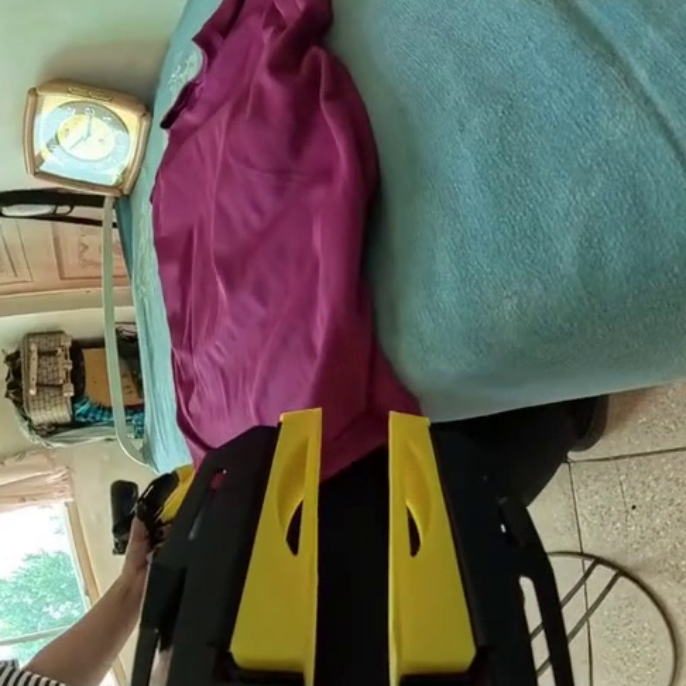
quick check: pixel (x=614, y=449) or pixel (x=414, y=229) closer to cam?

pixel (x=414, y=229)

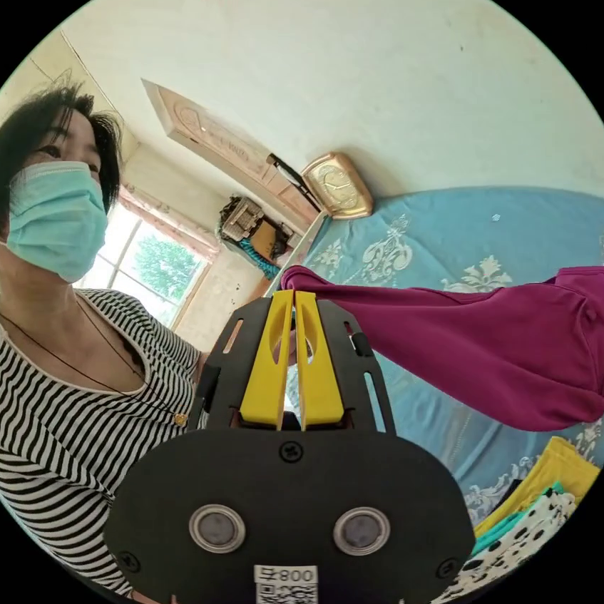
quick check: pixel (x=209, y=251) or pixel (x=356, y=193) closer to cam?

pixel (x=356, y=193)

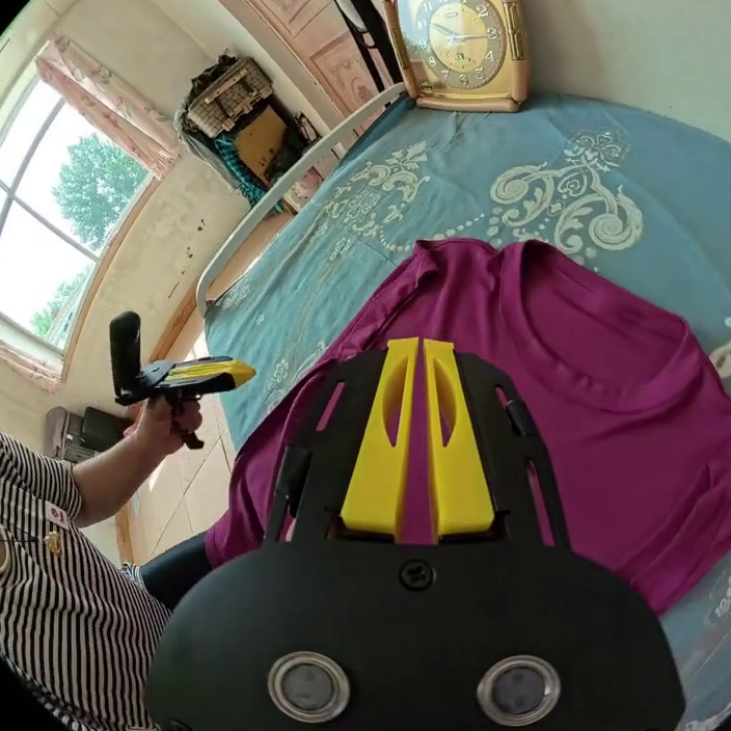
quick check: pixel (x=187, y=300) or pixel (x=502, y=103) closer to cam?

pixel (x=502, y=103)

